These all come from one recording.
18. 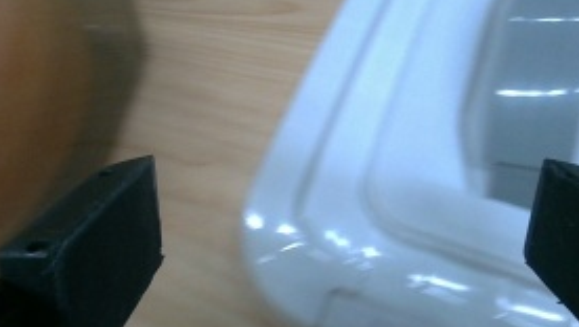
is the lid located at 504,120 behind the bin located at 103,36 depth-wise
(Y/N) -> N
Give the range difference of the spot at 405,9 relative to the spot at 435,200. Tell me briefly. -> It's 5.4 cm deeper.
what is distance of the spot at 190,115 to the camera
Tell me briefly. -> The depth is 18.7 cm.
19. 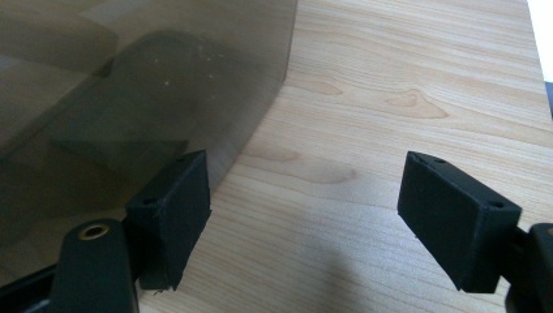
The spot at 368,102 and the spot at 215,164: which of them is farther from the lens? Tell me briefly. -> The farther one is the spot at 368,102.
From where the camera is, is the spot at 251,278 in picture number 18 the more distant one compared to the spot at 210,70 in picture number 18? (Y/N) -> N
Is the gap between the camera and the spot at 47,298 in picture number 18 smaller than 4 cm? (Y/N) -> N
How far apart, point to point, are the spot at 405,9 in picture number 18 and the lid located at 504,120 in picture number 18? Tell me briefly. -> They're about 9.6 cm apart.
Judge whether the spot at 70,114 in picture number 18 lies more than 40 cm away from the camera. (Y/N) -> N
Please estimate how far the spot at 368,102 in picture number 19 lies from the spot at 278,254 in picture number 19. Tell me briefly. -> Just about 11.2 cm.
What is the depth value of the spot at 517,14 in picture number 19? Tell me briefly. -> That's 23.5 cm.
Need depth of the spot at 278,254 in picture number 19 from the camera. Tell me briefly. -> Approximately 13.2 cm.
